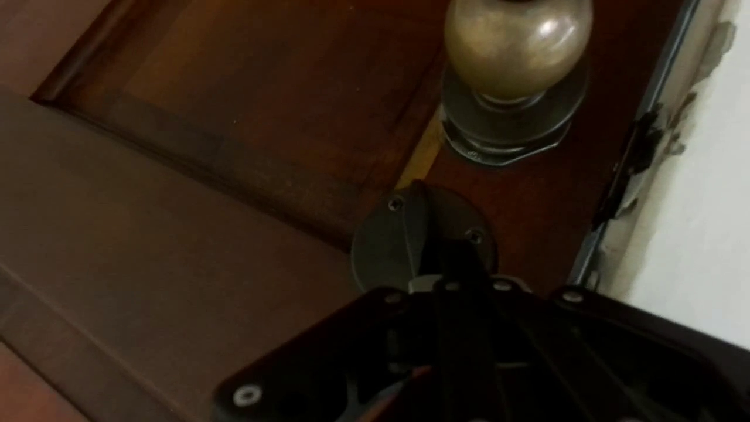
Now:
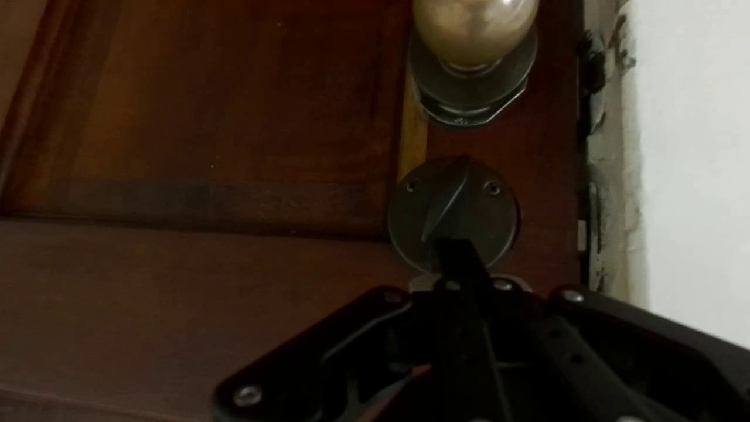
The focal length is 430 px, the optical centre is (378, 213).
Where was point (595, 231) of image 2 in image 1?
hidden
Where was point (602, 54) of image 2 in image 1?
[661, 132]
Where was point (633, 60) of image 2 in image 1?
[682, 146]
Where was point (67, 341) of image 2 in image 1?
[48, 233]
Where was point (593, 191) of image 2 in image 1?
[592, 282]
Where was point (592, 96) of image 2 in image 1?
[632, 176]
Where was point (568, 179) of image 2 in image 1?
[565, 257]
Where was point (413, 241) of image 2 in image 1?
[369, 259]
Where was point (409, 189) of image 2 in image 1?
[390, 206]
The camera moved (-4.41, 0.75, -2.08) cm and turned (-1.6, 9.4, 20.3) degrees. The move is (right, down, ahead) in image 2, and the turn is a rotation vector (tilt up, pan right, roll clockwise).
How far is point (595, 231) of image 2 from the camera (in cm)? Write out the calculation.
In image 1: hidden, so can't triangulate
Depth: about 20.5 cm
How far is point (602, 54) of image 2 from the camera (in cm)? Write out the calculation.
In image 1: (661, 132)
Lens distortion: small
Without the rotation = (661, 132) rotated by (1.6, -9.4, -20.3) degrees = (529, 52)
Shift in x = 529 - 602 = -73 px
Pixels from centre = 529 - 378 = 151 px
Depth = (focal length * move right - pixels from centre * move ahead) / shift = (430 * (-4.41) - 151 * (-2.08)) / (-73) = (-1896.3 - (-314.08)) / (-73) = -1582.22 / (-73) = 21.7 cm
